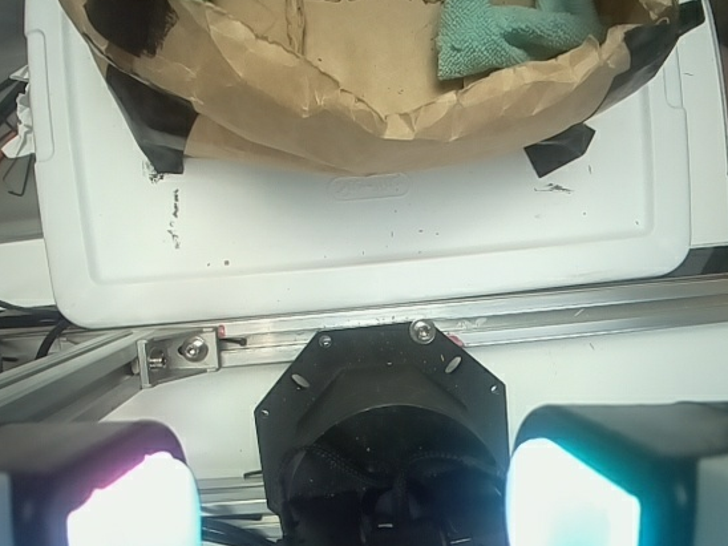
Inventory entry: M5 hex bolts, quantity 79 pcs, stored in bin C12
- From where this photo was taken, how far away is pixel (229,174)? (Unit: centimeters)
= 26.2
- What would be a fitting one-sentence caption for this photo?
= A brown paper container holding a teal cloth sits on a white plastic surface beside a metal frame.
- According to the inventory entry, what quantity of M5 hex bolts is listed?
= 79 pcs
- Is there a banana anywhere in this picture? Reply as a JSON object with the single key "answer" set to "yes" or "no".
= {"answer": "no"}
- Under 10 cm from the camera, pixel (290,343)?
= no
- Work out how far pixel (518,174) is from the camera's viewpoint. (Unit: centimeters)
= 26.8
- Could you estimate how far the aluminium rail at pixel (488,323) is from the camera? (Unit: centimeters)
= 26.8
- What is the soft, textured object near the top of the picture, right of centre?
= A teal cloth
